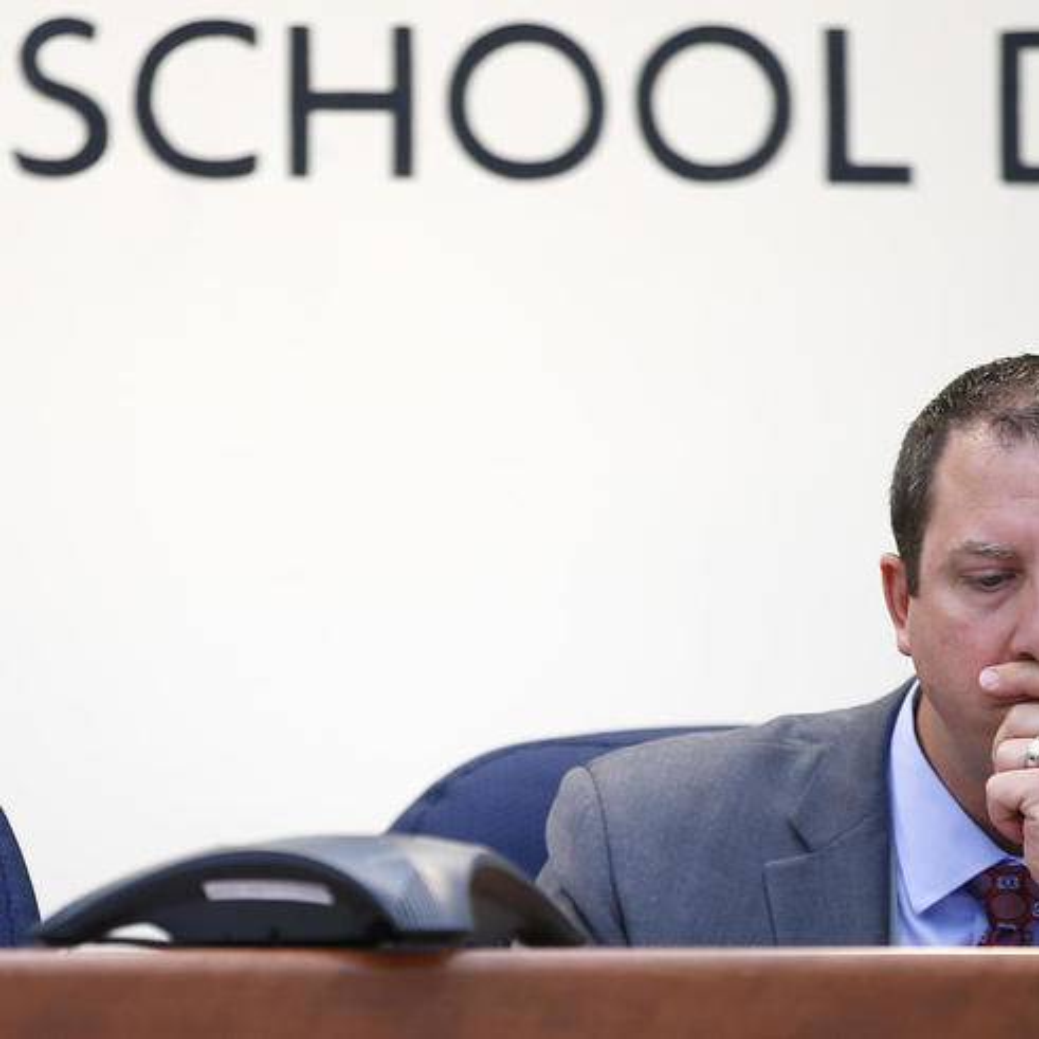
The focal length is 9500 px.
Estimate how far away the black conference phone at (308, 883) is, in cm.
399.1
